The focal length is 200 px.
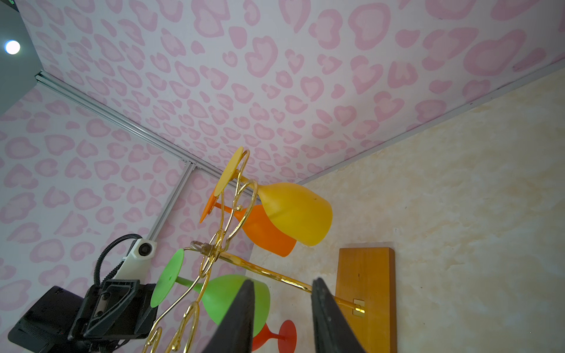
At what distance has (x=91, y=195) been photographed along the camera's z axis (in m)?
0.698

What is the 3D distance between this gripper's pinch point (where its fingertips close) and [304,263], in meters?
0.517

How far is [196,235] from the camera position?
0.852 m

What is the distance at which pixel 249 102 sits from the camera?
0.577 m

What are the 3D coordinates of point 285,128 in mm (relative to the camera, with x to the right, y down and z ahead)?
(13, -145, 616)

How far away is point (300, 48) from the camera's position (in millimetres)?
421

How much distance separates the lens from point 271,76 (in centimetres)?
48.9

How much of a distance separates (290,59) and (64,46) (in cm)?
69.2

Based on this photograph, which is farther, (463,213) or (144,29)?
(144,29)

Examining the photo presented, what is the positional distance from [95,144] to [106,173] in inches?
4.39

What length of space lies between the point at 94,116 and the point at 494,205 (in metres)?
1.166

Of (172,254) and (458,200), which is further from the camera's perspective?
(172,254)

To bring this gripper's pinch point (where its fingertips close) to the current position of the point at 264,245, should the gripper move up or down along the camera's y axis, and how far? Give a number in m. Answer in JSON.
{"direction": "down", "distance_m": 0.066}

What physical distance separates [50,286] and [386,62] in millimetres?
1068

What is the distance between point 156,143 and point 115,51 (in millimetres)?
349

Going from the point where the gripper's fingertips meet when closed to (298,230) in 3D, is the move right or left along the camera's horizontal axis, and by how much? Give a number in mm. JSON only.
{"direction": "right", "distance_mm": 28}

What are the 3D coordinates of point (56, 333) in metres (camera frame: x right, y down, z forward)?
(-0.322, 0.208, 0.281)

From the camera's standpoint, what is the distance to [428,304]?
30.7cm

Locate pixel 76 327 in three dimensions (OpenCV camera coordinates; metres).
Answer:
(-0.275, 0.189, 0.265)

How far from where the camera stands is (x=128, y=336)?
28.4 cm

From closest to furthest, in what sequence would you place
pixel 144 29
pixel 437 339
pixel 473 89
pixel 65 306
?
pixel 437 339 < pixel 65 306 < pixel 473 89 < pixel 144 29

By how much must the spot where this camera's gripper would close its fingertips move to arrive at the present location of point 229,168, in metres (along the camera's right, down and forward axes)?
(-0.072, -0.063, 0.188)

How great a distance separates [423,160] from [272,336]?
51.2 centimetres

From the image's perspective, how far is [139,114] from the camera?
2.496 ft

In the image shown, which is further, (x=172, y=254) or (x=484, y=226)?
(x=172, y=254)

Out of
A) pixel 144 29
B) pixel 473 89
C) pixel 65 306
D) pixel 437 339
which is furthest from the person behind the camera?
pixel 144 29

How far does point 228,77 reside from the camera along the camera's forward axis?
52.9 centimetres
